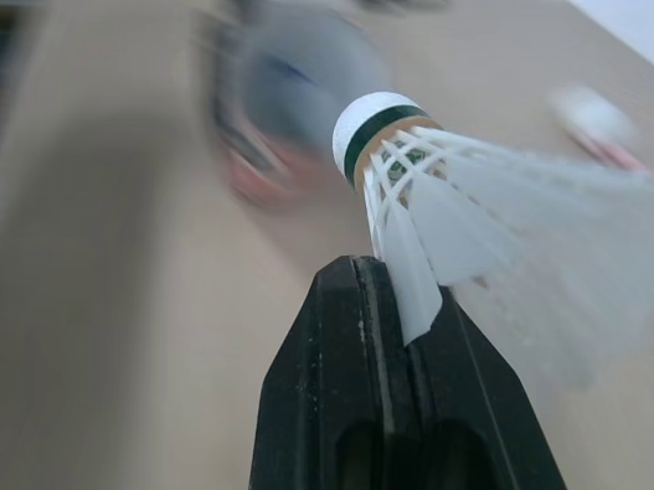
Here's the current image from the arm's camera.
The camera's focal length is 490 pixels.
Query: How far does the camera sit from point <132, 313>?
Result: Around 24.9 centimeters.
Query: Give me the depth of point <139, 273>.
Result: 26.6 centimeters or so.
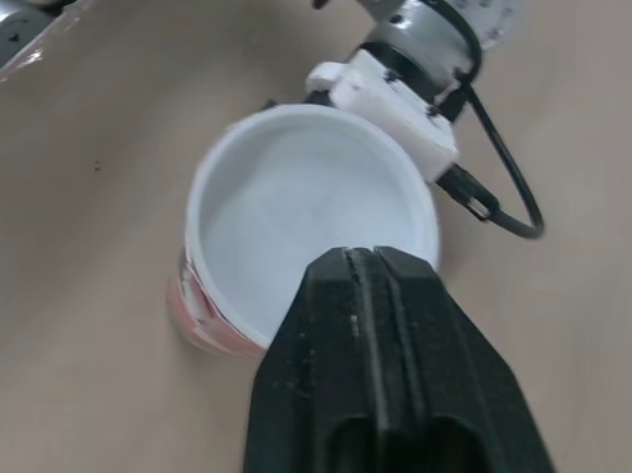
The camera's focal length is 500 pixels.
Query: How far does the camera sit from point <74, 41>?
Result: Around 25.9 centimeters.
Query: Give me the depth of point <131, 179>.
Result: 24.9 centimeters or so.
